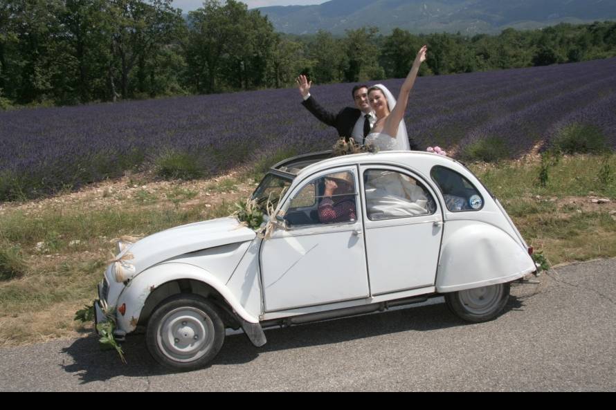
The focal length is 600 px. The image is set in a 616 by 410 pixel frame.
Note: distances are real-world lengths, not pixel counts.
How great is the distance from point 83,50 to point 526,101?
4163cm

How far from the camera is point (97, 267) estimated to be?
248 inches

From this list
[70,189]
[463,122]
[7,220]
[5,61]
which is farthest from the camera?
[5,61]

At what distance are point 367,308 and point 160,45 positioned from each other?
180 feet

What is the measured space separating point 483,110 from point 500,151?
5.55 m

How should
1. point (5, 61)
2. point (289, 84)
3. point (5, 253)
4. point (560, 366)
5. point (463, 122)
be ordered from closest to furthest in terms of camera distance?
point (560, 366) → point (5, 253) → point (463, 122) → point (5, 61) → point (289, 84)

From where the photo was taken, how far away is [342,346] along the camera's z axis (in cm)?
430

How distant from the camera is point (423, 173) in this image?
176 inches

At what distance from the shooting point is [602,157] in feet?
39.2

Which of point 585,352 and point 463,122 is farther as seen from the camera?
point 463,122

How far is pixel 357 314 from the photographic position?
430cm

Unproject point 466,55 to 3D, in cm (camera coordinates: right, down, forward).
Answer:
(2069, -1947, 7788)

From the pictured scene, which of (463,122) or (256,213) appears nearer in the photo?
(256,213)

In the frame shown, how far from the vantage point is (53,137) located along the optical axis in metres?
14.7

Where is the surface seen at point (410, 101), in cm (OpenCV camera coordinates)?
(406, -408, 2364)

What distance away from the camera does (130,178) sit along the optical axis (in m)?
11.2

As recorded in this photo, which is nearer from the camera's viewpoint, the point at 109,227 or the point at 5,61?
the point at 109,227

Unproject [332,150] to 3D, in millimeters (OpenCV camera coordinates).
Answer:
(206, -459, 5023)

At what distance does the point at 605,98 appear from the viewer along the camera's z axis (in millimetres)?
19078

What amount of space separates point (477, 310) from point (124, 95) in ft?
166

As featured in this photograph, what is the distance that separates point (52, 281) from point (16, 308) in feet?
2.08

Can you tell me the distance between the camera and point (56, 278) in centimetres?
602

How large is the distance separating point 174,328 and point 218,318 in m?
0.30
